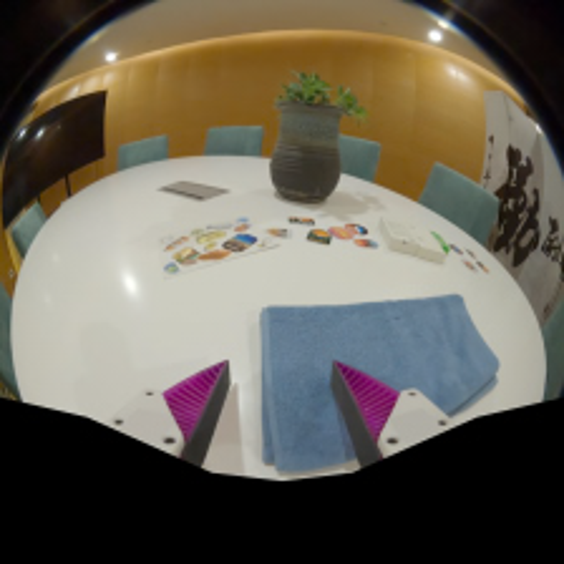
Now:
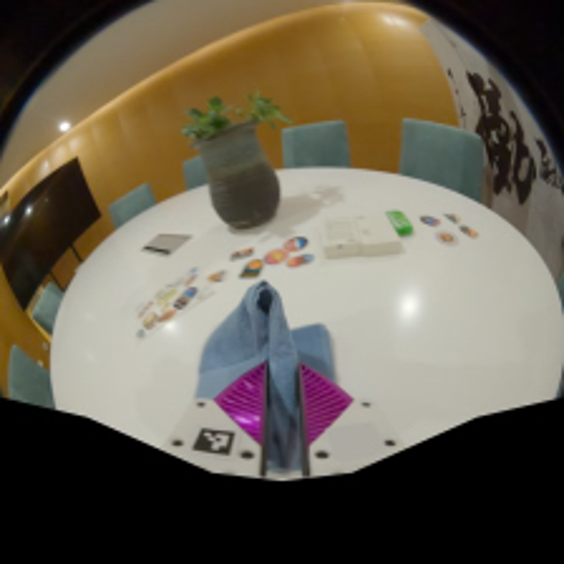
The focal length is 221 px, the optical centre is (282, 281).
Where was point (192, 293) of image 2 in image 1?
[249, 240]
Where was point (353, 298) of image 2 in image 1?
[419, 285]
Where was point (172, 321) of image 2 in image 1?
[224, 261]
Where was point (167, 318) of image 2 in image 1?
[215, 258]
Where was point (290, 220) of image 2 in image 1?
[341, 209]
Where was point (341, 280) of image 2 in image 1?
[406, 269]
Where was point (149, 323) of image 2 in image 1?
[186, 258]
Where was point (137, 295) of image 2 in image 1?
[160, 228]
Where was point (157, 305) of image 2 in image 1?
[196, 243]
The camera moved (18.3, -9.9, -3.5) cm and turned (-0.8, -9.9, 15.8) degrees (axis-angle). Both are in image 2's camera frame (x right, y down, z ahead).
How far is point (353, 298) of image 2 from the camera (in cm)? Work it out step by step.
Match in image 1: (419, 285)
Lens distortion: too large to triangulate
Depth ≈ 33.2 cm
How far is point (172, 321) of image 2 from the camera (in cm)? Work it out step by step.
Match in image 1: (224, 261)
Lens distortion: too large to triangulate
Depth ≈ 40.4 cm
